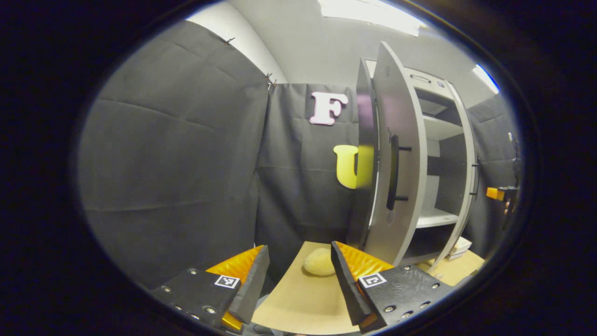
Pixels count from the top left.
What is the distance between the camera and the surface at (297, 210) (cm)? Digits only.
95.5
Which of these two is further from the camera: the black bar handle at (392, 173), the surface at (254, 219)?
surface at (254, 219)
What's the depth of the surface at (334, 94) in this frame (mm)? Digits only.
1074
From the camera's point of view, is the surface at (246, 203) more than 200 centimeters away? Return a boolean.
false
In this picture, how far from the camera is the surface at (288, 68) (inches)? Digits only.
92.5
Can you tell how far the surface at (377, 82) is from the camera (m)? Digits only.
0.379
